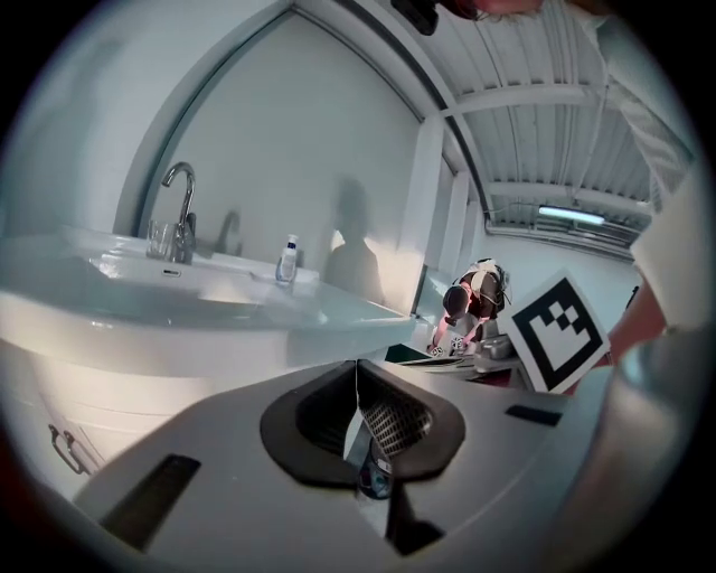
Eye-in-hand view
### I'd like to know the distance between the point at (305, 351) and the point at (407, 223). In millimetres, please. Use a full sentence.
The actual distance between the point at (305, 351) and the point at (407, 223) is close to 1358 mm.

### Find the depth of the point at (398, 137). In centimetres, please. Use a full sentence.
The estimated depth of the point at (398, 137) from the camera is 111.0 cm.

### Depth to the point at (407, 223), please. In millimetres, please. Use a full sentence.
Along the camera's viewing axis, the point at (407, 223) is 1316 mm out.

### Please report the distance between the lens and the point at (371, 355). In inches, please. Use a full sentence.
The point at (371, 355) sits 12.9 in from the camera.

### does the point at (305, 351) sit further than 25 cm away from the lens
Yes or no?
no

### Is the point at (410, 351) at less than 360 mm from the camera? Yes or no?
no

